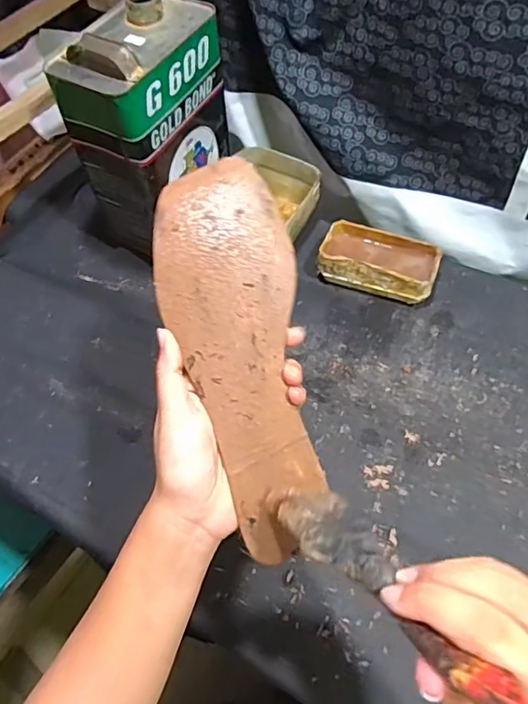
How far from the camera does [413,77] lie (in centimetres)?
66.9

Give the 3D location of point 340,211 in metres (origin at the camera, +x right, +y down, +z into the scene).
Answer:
(0.126, -0.233, 0.886)

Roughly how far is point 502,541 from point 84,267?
55.8cm

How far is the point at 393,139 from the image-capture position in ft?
2.495

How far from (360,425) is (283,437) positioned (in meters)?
0.223

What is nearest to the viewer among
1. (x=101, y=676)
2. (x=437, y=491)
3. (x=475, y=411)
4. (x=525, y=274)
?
(x=101, y=676)

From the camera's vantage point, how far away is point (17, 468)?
1.722 ft

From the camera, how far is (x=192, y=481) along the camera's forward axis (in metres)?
0.311

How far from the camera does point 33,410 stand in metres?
0.561

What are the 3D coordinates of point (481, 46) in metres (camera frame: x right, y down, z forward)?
(0.245, -0.347, 0.602)

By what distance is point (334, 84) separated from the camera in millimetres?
740

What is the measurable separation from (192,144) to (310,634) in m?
0.495

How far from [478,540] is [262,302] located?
29.7cm

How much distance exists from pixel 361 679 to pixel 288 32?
2.392ft

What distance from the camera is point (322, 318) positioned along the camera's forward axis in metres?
0.634

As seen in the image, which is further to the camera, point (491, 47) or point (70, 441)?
point (491, 47)

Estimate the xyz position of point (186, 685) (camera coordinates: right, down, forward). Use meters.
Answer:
(-0.166, 0.691, 1.190)

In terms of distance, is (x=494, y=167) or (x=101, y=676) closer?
(x=101, y=676)

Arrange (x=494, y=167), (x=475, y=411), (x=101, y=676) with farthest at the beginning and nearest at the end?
(x=494, y=167) → (x=475, y=411) → (x=101, y=676)

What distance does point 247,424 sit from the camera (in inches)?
12.97

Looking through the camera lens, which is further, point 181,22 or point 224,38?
point 224,38

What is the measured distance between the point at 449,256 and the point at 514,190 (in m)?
0.146

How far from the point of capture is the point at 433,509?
19.46 inches
